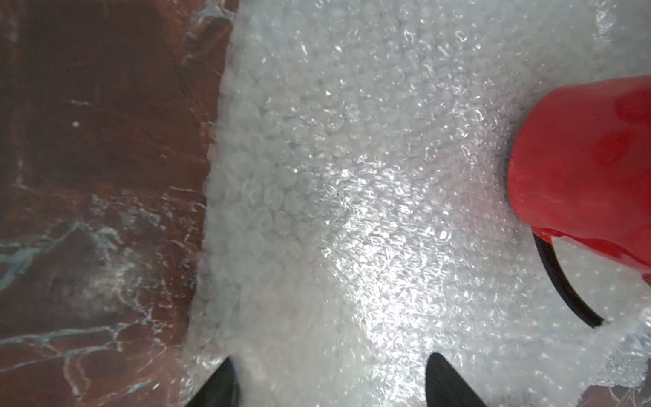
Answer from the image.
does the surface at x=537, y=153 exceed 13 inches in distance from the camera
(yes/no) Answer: no
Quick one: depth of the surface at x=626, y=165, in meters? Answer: Depth: 0.113 meters.
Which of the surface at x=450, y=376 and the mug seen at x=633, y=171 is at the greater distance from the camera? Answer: It would be the mug seen at x=633, y=171.
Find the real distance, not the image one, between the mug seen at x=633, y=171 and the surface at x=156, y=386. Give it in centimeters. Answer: The distance is about 21.7 centimeters.
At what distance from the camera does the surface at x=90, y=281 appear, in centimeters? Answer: Looks like 11.5 centimeters.
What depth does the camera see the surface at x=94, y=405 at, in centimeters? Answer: The camera is 12.2 centimeters from the surface at x=94, y=405.
